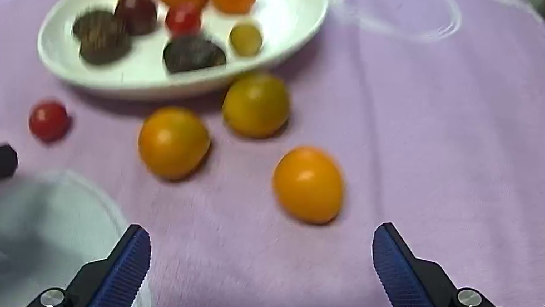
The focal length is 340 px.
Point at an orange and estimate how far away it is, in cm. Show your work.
Location: (308, 184)
Opposite edges: (303, 221), (312, 147)
Apparent span = sqrt((312 - 303)^2 + (221 - 147)^2) = 75 px
Actual span ≈ 3.7 cm
Depth = focal length * actual span / apparent span = 340 * 3.7 / 75 = 16.8 cm
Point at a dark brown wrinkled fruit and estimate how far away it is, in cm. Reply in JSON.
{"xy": [188, 53], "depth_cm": 22.0}
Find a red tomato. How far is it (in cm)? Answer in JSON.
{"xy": [49, 118], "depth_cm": 19.8}
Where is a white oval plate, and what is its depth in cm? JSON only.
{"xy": [290, 10], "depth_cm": 29.8}
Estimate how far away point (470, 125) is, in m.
0.211
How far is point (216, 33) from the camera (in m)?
0.281
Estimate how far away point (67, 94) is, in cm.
24.0
